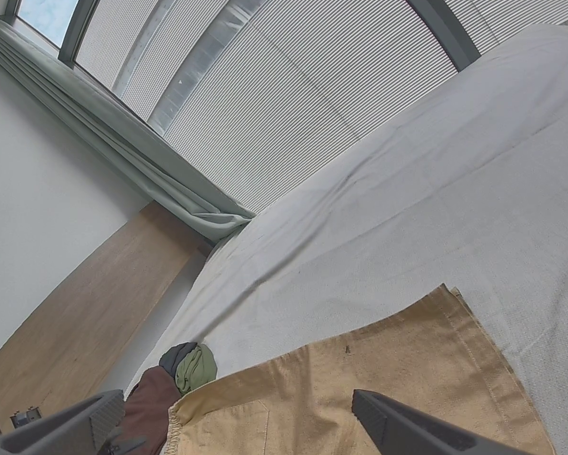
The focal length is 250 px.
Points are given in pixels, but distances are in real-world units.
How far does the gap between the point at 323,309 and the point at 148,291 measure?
95.1 cm

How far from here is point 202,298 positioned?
2.844ft

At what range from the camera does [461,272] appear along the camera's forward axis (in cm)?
27.0

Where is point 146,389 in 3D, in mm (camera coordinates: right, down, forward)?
(-330, 396, 461)

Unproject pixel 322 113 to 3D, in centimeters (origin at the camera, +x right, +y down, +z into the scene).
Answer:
(18.5, -51.8, 110.7)

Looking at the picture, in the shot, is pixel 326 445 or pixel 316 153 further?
pixel 316 153

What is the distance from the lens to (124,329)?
0.832 metres

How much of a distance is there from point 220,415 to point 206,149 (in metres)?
1.216

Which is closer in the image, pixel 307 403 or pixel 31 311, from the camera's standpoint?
pixel 307 403

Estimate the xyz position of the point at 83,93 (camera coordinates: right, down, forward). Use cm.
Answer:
(-104.6, -79.6, 101.6)

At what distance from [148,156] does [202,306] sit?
882 mm

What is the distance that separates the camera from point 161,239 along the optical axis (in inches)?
48.64

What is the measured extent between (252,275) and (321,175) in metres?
0.537

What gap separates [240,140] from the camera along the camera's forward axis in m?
1.206

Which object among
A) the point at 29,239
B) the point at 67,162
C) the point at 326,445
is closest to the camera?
the point at 326,445

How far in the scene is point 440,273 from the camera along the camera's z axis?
292 mm

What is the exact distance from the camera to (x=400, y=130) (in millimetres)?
780

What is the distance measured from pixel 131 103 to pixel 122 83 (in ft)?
0.426

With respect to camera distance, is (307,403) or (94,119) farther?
(94,119)

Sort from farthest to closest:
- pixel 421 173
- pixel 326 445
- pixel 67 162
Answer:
pixel 67 162 > pixel 421 173 > pixel 326 445

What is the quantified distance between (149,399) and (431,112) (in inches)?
44.17

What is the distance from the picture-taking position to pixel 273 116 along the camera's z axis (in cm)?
113.9

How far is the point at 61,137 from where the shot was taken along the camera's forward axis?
1112 mm
